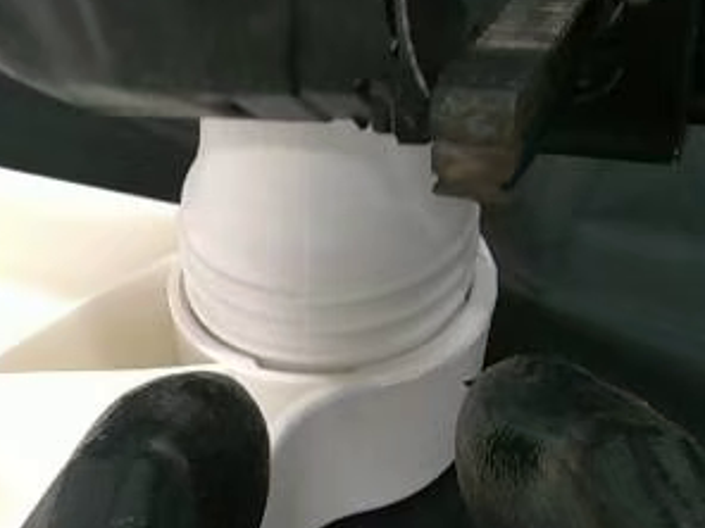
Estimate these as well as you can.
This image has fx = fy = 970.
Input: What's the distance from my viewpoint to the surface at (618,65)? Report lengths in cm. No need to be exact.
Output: 11 cm
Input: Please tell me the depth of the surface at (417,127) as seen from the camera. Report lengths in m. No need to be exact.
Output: 0.10 m
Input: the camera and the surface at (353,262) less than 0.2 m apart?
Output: yes
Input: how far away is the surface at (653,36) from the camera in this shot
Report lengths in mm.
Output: 111 mm
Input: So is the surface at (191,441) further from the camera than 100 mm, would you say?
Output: no
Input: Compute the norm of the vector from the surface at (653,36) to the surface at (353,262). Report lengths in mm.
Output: 54 mm
